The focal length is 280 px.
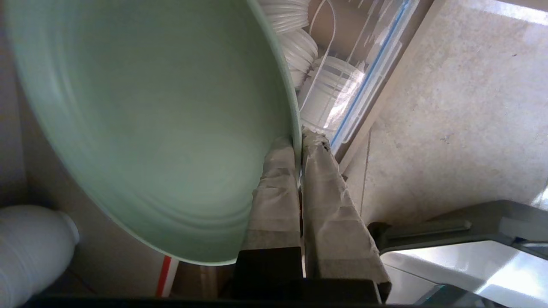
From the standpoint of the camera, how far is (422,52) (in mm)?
564

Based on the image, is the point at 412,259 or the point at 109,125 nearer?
the point at 109,125

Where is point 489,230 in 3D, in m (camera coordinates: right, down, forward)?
(0.330, 0.115, 0.420)

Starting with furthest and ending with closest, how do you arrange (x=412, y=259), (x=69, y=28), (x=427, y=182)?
1. (x=427, y=182)
2. (x=412, y=259)
3. (x=69, y=28)

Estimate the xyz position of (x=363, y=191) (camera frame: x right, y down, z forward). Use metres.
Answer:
(0.228, 0.092, 0.714)

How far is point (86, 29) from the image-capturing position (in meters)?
0.16

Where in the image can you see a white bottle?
(30,243)

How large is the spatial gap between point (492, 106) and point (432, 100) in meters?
0.11

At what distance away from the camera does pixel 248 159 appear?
0.17 m

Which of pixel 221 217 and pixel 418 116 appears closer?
pixel 221 217

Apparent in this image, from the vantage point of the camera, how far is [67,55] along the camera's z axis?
16.9 cm

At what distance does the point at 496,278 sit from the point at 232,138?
470 millimetres

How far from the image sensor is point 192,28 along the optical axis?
14.5 cm

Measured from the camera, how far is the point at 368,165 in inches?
27.00

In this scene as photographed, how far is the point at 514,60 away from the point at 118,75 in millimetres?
647

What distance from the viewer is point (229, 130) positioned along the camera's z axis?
16.8 centimetres

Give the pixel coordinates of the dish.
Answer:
(150,119)

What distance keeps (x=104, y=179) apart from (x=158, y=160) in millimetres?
41

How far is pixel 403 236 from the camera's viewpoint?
0.49m
